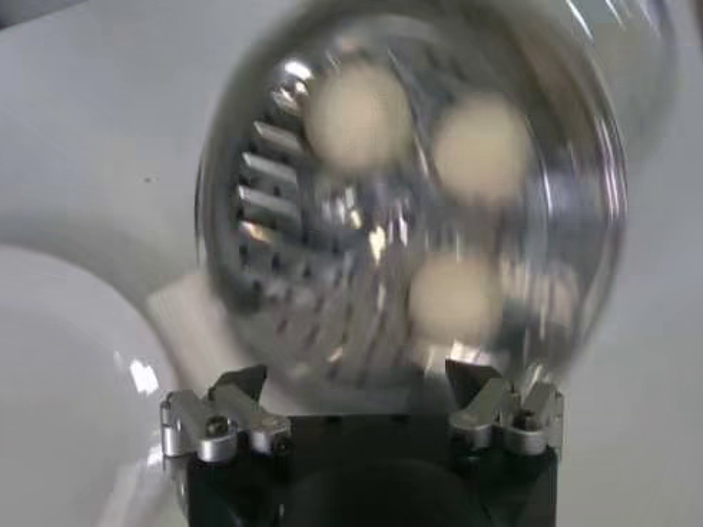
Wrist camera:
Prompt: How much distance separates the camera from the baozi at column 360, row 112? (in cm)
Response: approximately 32cm

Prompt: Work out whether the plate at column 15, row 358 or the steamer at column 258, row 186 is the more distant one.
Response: the plate

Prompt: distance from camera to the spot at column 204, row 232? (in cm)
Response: approximately 26cm

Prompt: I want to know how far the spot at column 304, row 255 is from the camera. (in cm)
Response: approximately 35cm

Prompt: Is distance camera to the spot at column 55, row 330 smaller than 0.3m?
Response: no

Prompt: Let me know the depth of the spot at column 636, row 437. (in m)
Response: approximately 0.66m

